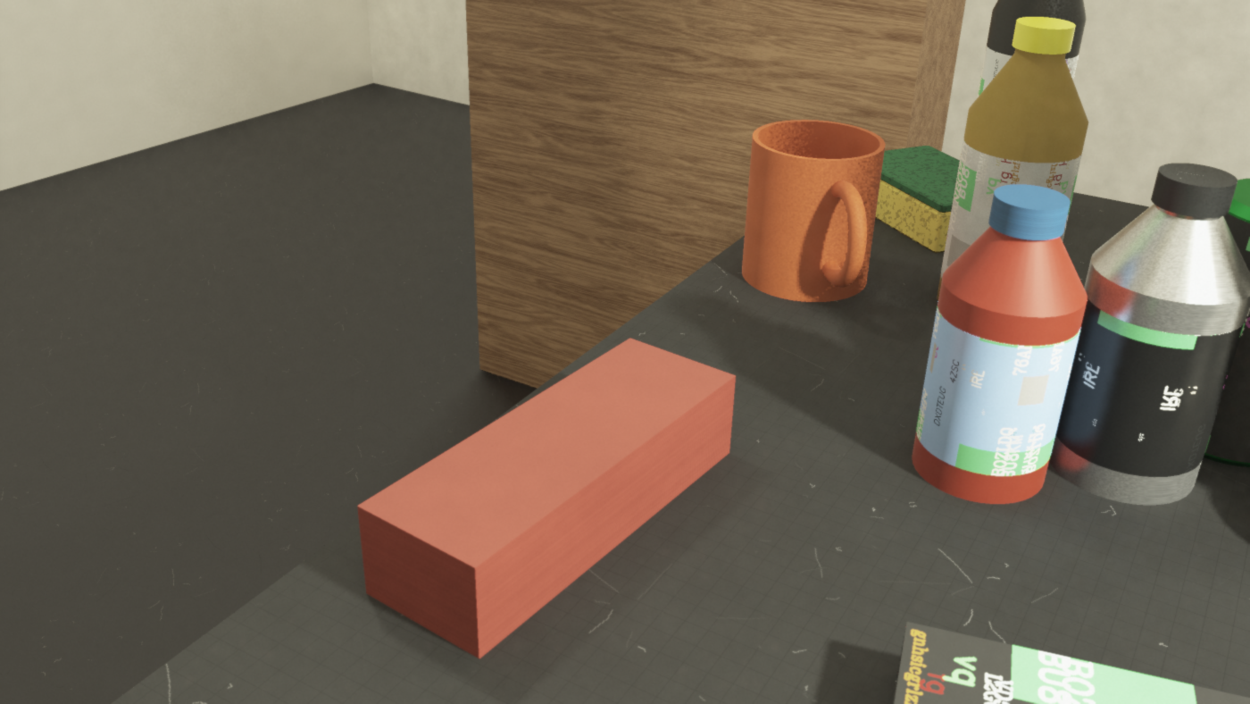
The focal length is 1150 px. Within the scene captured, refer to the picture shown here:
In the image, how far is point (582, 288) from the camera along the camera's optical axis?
200.0cm

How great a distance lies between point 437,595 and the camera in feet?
1.37

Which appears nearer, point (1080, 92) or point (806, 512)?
point (806, 512)

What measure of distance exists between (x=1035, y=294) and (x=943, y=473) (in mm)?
94

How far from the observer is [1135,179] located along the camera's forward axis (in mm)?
2704

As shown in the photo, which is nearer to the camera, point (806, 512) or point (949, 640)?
point (949, 640)

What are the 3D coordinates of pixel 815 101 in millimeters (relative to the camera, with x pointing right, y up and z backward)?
(272, 357, -1644)

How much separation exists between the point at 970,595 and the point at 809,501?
82mm

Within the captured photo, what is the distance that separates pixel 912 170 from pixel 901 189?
30mm

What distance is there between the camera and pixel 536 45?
1849mm

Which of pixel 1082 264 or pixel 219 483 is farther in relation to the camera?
pixel 219 483

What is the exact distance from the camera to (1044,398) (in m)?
0.49

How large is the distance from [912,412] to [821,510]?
103 millimetres

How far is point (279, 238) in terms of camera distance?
2755 mm

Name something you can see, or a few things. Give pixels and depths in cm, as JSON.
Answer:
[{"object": "block", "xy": [543, 492], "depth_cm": 43.7}]

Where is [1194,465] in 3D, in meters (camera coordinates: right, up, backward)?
(0.251, -0.050, -0.509)

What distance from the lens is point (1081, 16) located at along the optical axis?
0.75 meters

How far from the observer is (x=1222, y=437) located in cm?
53.4
